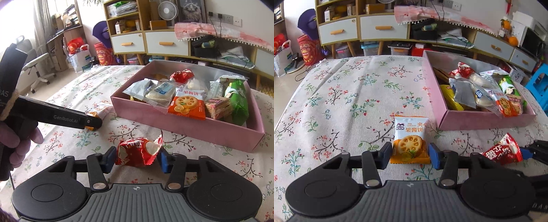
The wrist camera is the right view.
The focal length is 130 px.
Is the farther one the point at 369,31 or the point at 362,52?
the point at 362,52

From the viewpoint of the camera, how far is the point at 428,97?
9.21 inches

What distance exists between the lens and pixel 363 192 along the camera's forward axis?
5.3cm

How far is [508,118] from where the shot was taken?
0.176 meters

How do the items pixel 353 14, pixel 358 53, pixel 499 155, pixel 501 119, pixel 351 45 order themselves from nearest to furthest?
1. pixel 499 155
2. pixel 501 119
3. pixel 353 14
4. pixel 351 45
5. pixel 358 53

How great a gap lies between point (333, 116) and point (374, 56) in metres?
0.224

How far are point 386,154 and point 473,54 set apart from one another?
1220 millimetres

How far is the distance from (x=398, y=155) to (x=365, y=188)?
80 millimetres

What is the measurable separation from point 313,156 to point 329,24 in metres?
1.073

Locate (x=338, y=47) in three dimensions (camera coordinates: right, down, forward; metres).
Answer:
(-0.641, -0.622, 0.889)

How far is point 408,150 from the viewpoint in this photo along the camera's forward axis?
0.137 m

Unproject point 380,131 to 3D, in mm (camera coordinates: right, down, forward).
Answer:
(-42, 22, 179)

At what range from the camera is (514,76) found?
988 mm

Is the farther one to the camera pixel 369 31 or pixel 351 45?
pixel 351 45

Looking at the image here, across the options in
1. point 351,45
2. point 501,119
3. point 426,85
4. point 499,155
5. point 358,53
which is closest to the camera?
point 499,155

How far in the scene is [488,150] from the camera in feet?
0.489

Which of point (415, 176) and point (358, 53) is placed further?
point (358, 53)

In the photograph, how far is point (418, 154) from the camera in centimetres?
13.6

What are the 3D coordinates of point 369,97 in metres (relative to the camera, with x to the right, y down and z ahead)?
(-0.072, -0.035, 0.221)

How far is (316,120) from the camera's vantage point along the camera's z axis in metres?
0.177

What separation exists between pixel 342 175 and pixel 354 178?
87 millimetres

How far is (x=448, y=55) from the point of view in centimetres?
28.5

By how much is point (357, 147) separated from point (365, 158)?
3.23 inches
